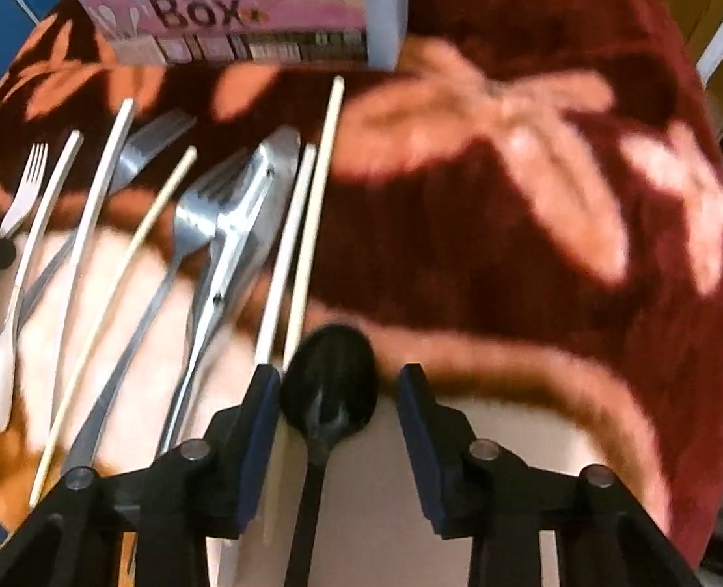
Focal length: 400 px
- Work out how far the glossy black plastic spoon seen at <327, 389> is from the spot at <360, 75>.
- 14.2 cm
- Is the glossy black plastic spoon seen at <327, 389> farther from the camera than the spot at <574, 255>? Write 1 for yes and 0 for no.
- 0
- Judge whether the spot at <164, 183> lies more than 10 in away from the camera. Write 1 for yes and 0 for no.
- 0
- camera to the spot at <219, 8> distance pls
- 14.5 cm
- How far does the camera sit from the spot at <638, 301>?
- 13.2 cm
